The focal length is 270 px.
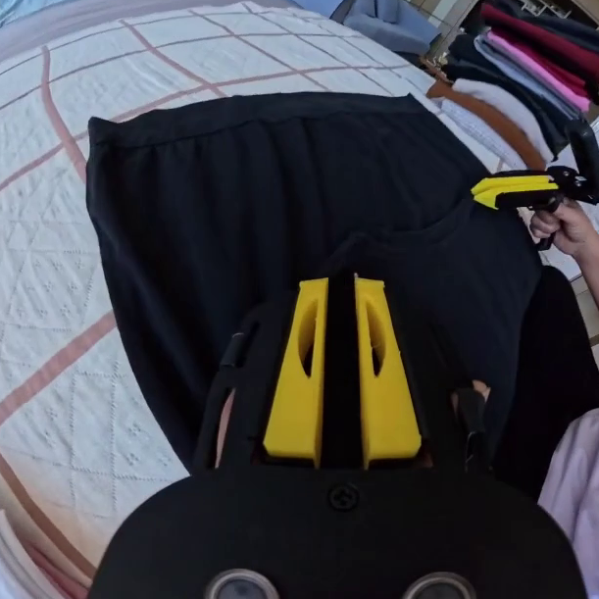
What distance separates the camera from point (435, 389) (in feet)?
0.233

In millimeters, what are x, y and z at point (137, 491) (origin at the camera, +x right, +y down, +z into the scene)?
(-94, 107, 119)

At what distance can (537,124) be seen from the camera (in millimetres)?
398

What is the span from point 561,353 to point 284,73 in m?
0.697

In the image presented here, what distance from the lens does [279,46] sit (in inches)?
16.38

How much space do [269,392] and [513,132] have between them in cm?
76.6

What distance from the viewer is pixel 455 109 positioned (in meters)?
0.508

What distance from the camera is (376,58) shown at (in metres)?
0.570

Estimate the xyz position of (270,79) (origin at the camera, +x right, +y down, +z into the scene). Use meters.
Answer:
(-0.054, -0.327, 0.334)

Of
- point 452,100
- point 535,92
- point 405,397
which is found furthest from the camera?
point 452,100

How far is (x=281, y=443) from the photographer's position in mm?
65

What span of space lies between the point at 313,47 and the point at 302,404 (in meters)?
0.719

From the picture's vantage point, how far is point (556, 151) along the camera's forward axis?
16.32 inches

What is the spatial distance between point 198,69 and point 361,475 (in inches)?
18.63

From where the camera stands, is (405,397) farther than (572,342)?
No

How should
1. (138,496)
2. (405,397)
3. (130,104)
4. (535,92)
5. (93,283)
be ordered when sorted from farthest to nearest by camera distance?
(535,92)
(130,104)
(93,283)
(138,496)
(405,397)

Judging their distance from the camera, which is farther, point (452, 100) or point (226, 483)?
point (452, 100)

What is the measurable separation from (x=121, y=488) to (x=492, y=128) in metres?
0.852

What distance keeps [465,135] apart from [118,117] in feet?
2.245

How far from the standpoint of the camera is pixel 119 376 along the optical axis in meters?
0.144

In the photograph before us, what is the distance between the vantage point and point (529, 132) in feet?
1.388

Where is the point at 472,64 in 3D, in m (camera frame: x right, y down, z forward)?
(0.384, -0.549, 0.405)
